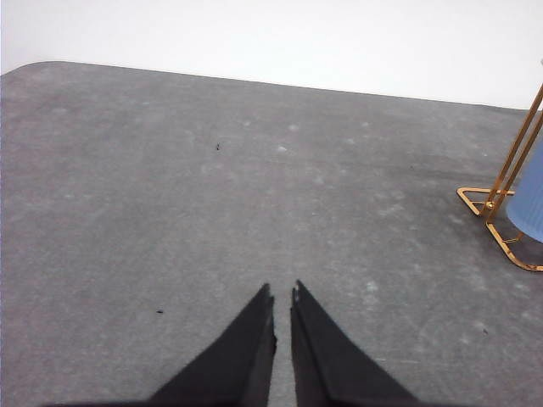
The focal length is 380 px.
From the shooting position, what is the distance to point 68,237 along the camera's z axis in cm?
30.0

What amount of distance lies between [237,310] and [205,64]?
544 millimetres

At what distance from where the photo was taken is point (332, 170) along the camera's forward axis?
1.457 feet

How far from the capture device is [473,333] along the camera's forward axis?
0.27 m

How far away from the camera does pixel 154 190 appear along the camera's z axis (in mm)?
369

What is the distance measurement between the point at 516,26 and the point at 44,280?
75.6 cm

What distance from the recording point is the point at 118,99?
556 mm

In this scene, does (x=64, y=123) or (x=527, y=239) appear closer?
(x=527, y=239)

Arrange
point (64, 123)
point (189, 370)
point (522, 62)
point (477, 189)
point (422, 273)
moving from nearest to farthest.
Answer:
1. point (189, 370)
2. point (422, 273)
3. point (477, 189)
4. point (64, 123)
5. point (522, 62)

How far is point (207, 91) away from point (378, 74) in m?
0.30

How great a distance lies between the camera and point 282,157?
0.46m

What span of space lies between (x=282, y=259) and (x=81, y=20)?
596 mm

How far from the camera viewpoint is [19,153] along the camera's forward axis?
0.40 m

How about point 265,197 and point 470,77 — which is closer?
point 265,197

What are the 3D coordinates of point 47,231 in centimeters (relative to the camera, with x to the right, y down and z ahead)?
(-18.4, 2.2, 30.5)

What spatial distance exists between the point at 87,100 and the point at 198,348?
0.44m

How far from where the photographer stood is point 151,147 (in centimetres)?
44.2

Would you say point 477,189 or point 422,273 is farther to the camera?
point 477,189

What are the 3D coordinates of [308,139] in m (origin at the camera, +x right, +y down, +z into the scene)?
(0.034, -0.084, 0.511)

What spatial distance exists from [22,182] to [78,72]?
361mm

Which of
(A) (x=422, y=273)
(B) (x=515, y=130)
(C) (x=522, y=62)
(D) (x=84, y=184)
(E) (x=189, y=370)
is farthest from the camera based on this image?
(C) (x=522, y=62)

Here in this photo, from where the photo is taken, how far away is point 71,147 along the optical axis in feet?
1.38

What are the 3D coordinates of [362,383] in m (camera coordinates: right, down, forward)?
(0.015, 0.034, 0.073)
